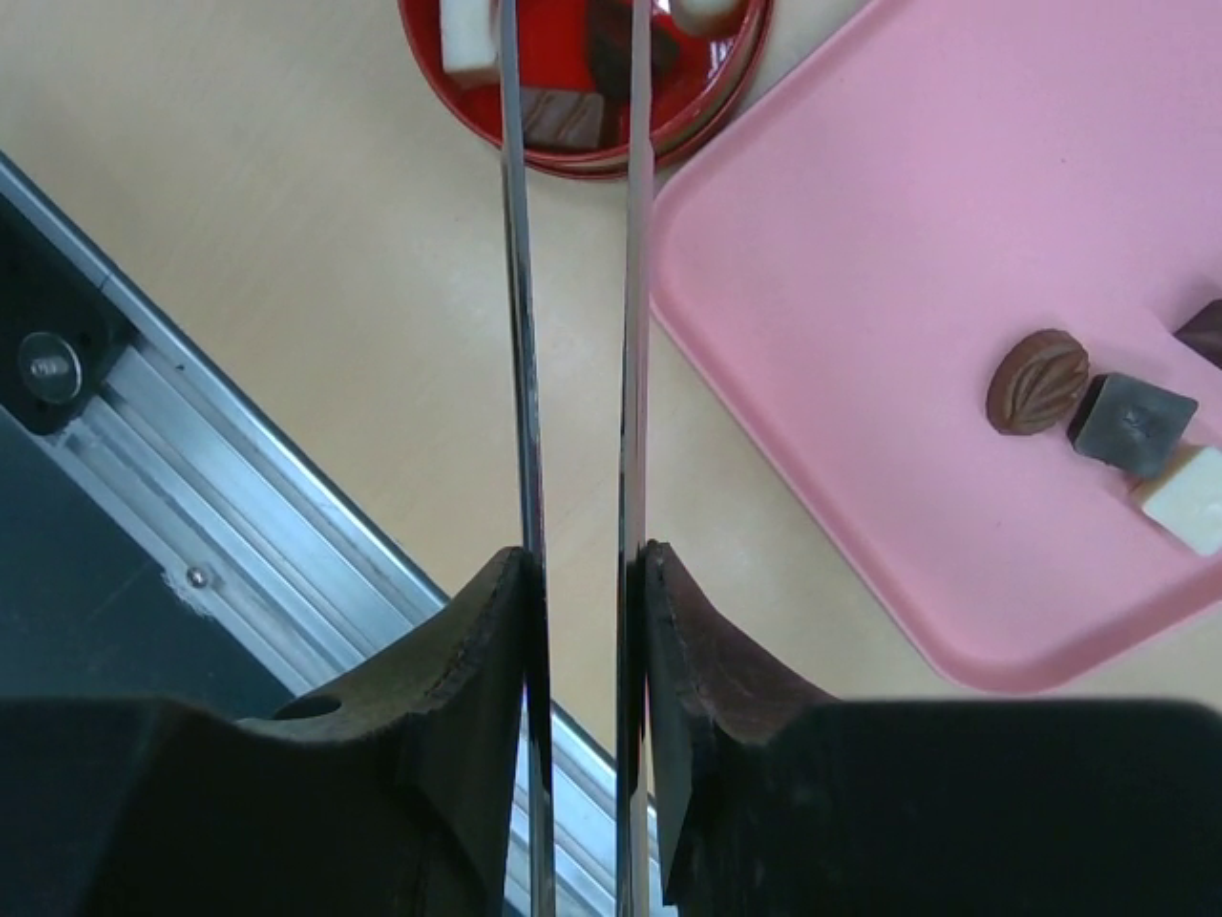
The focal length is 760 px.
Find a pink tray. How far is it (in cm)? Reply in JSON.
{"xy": [974, 176], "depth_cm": 23.3}
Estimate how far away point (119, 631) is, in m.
0.349
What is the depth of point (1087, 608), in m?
0.258
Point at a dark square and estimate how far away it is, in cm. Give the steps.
Pixel: (1131, 421)
Edges: (1082, 406), (1178, 442)
Size in the image = sqrt((1178 - 1082)**2 + (442 - 406)**2) = 103 px
Actual size ~ 3.0 cm
Depth = focal length * actual size / size in the image = 760 * 3.0 / 103 = 22.1 cm
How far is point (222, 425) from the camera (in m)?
0.311
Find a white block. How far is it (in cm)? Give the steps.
Pixel: (461, 39)
Edges: (442, 44), (496, 42)
Size in the image = sqrt((496 - 442)**2 + (44 - 42)**2) = 54 px
Actual size ~ 1.6 cm
Depth = focal length * actual size / size in the image = 760 * 1.6 / 54 = 22.5 cm
